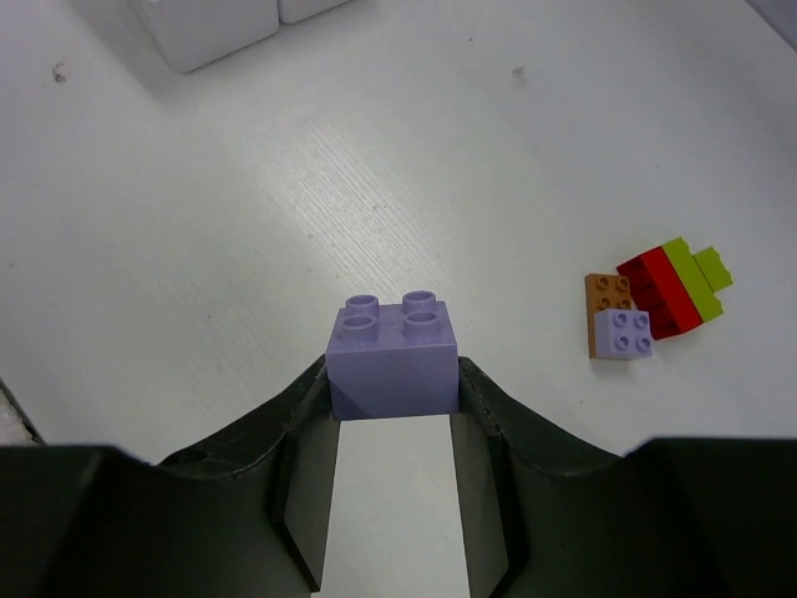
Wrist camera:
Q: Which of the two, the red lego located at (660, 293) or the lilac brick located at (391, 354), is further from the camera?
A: The red lego
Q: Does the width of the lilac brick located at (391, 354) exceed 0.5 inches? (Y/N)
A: Y
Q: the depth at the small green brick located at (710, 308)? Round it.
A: Roughly 14 inches
